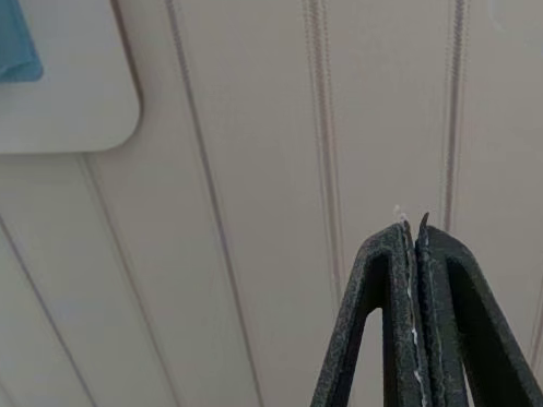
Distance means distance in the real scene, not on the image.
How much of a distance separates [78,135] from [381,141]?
29.4cm

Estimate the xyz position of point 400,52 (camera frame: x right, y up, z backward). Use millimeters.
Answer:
(118, 135, -651)

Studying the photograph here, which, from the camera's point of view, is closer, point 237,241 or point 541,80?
point 541,80

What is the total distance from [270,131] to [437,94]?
0.17 m

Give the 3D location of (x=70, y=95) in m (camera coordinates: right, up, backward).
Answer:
(-0.182, 0.096, -0.685)

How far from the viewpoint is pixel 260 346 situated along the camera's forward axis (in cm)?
93.0

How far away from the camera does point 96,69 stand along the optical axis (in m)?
0.67

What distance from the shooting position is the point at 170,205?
2.581 feet

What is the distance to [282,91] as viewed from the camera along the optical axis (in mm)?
688

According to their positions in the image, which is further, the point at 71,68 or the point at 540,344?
the point at 540,344

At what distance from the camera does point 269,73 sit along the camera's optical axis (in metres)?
0.68

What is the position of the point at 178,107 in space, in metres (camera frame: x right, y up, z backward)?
(-0.087, 0.089, -0.708)

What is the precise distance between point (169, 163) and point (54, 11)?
7.24 inches

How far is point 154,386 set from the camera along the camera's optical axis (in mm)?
1005

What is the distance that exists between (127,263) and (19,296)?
0.15 m

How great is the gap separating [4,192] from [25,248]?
82 millimetres

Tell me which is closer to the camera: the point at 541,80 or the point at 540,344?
the point at 541,80

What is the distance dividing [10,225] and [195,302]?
8.91 inches

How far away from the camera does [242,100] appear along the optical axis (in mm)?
696

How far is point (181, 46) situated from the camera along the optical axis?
66.6 cm

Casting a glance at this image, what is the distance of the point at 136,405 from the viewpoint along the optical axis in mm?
1040
